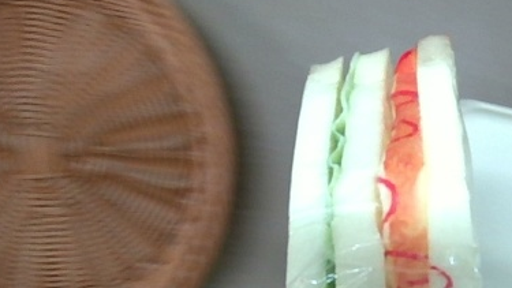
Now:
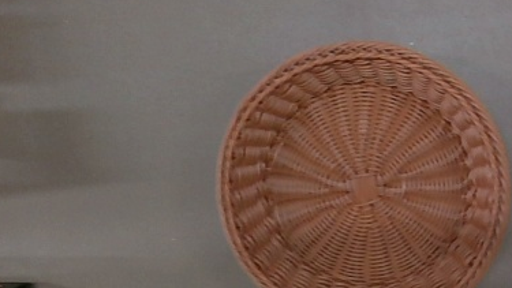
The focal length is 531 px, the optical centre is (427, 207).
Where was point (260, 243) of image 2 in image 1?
out of view
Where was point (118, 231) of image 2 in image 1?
out of view
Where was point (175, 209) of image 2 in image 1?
out of view
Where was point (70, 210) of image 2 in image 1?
out of view
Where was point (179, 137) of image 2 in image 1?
out of view
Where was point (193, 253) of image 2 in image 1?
out of view
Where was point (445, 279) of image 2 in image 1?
out of view
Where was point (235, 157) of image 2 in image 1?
out of view
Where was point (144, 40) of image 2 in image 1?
out of view
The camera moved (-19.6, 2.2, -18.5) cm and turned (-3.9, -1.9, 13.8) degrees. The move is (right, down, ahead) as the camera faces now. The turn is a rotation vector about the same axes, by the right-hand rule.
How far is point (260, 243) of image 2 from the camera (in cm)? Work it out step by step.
Same point in image 1: out of view, so can't triangulate
Estimated depth ~ 55.9 cm
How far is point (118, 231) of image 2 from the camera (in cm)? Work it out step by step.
Same point in image 1: out of view, so can't triangulate
Estimated depth ~ 59.3 cm
